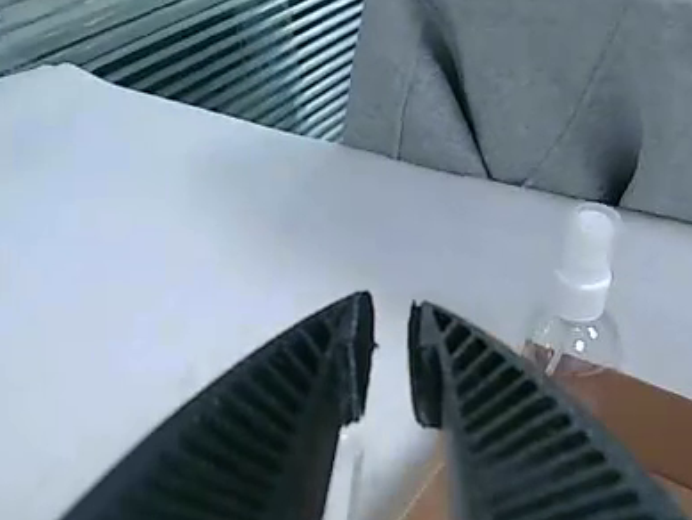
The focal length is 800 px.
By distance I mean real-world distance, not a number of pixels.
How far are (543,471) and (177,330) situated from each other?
1.258 ft

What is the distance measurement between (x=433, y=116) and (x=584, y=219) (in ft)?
0.921

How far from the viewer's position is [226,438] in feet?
0.323

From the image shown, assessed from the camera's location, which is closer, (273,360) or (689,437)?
(273,360)

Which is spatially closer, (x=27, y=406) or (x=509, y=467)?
(x=509, y=467)

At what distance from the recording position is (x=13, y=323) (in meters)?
0.470

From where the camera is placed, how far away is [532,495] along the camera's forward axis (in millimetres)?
89

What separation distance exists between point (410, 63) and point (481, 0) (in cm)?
7.0

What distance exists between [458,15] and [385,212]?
0.449 ft

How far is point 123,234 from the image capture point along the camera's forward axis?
0.532 m

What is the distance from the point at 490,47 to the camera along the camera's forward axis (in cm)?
48.5

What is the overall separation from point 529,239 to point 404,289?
0.092 meters

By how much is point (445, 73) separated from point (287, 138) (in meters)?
0.148

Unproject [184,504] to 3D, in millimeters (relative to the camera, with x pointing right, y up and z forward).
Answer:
(-17, -26, 88)

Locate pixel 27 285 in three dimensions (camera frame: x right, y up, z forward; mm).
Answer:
(-186, -14, 495)

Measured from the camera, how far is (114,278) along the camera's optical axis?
495mm

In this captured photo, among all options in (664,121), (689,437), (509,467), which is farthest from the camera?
(664,121)

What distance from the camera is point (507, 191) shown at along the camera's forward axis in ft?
1.788

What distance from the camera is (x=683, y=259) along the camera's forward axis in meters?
0.476

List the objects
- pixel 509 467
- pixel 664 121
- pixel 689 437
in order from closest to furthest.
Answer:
1. pixel 509 467
2. pixel 689 437
3. pixel 664 121

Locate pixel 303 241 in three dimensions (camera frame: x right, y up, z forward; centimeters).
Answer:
(-2.7, 1.2, 51.4)

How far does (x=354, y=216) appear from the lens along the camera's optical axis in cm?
53.2

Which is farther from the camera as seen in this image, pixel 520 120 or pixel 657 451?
pixel 520 120
